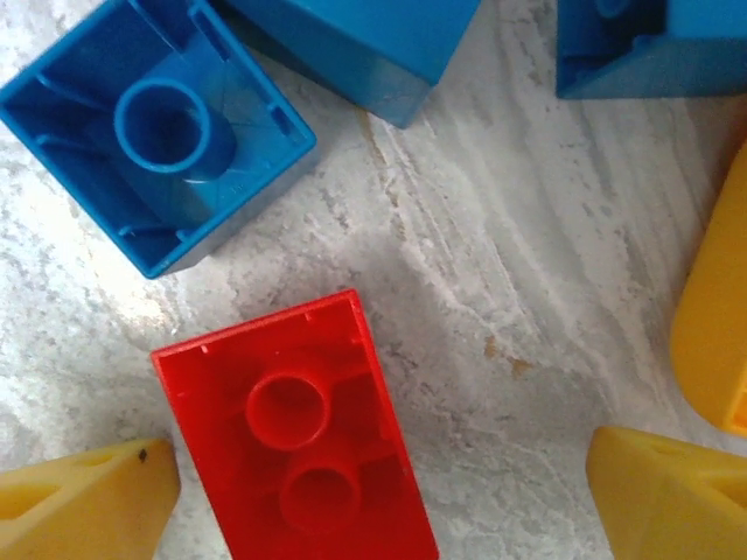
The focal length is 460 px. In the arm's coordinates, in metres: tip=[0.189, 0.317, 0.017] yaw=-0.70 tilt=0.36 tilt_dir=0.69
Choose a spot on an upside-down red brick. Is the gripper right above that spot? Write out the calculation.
Upside-down red brick: pixel (298, 439)
Going straight down, the gripper lands at: (380, 452)
Gap right in the picture ≈ -0.015 m
Gap up in the picture ≈ 0.013 m
Picture right, in the arm's axes = (cos(yaw), sin(yaw)) = (cos(-0.70), sin(-0.70)) = (0.765, -0.644)
Picture up, in the arm's axes = (-sin(yaw), cos(yaw)) = (0.644, 0.765)
Move = gap right × picture right + gap up × picture up = -0.015 × (0.765, -0.644) + 0.013 × (0.644, 0.765) = (-0.003, 0.020) m
Target = tip + move = (0.189, 0.317) + (-0.003, 0.020) = (0.186, 0.337) m
Distance to move = √((-0.003)² + 0.020²) = 0.02022 m
Lined up (within 0.02 m)? 0.02022 ≥ 0.02, so no
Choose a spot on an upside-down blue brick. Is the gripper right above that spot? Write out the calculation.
Upside-down blue brick: pixel (158, 128)
Going straight down, the gripper lands at: (380, 452)
Gap right in the picture ≈ -0.035 m
Gap up in the picture ≈ 0.062 m
Picture right, in the arm's axes = (cos(yaw), sin(yaw)) = (cos(-0.70), sin(-0.70)) = (0.765, -0.644)
Picture up, in the arm's axes = (-sin(yaw), cos(yaw)) = (0.644, 0.765)
Move = gap right × picture right + gap up × picture up = -0.035 × (0.765, -0.644) + 0.062 × (0.644, 0.765) = (0.013, 0.070) m
Target = tip + move = (0.189, 0.317) + (0.013, 0.070) = (0.202, 0.387) m
Distance to move = √(0.013² + 0.070²) = 0.071 m
Lined up (within 0.02 m)? 0.071 ≥ 0.02, so no
